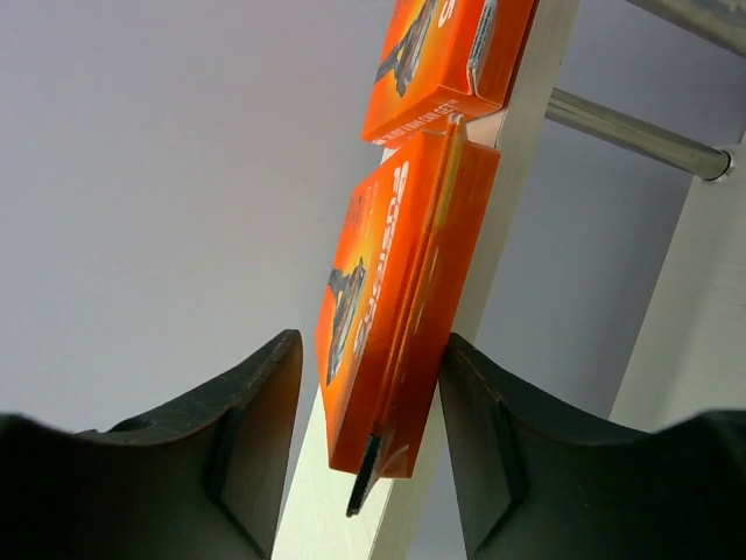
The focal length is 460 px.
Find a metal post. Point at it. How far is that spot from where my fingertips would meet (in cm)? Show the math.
Where the fingertips would meet: pixel (361, 336), depth ≈ 14.9 cm
Metal post: pixel (568, 110), depth ≈ 34.5 cm
Forward = object depth - fingertip depth = 34.5 - 14.9 = 19.6 cm
Right of the fingertips ≈ 15.3 cm
Down from the fingertips ≈ -14.6 cm
Total distance = sqrt(forward^2 + right^2 + down^2) = sqrt(19.6^2 + 15.3^2 + (-14.6)^2) = 28.8 cm
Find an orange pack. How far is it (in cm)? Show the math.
Pixel: (413, 221)
Edge pixels: (343, 471), (437, 134)
Apparent size = sqrt((437 - 343)^2 + (471 - 134)^2) = 350 px
Physical size ≈ 9.2 cm
Distance from the camera = focal length * physical size / apparent size = 460 * 9.2 / 350 = 12.1 cm
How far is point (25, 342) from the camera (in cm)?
36.2
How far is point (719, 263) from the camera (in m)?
0.37
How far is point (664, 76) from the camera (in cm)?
41.5
